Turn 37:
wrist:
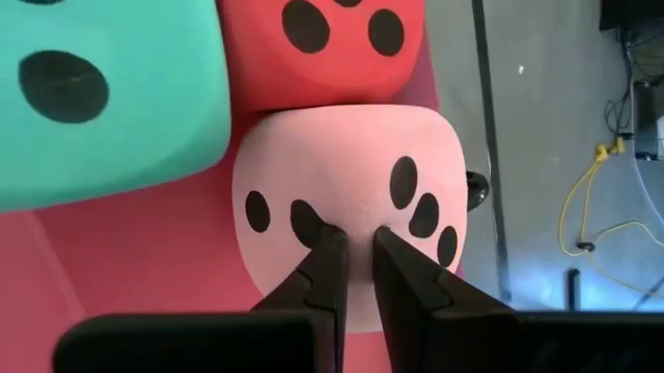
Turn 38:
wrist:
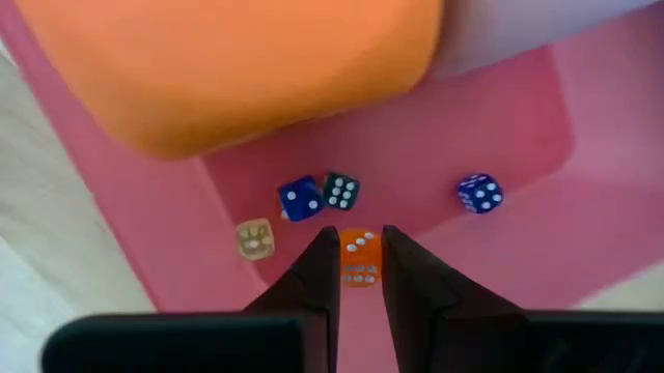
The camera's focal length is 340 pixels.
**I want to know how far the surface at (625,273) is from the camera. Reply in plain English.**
Looks like 17.4 cm.

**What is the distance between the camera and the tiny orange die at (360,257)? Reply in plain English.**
Close to 10.2 cm.

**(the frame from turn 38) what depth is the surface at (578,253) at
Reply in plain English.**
The camera is 17.0 cm from the surface at (578,253).

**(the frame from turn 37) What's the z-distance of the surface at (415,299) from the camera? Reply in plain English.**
Somewhere near 6.8 cm.

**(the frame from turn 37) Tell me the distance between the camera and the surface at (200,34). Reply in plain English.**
Roughly 9.2 cm from the viewpoint.

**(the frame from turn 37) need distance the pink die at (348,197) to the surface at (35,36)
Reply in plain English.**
Straight line: 8.4 cm.

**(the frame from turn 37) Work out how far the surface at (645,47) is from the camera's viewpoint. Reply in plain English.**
223.0 cm, roughly.

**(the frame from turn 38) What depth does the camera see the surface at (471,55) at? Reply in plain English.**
The depth is 9.6 cm.

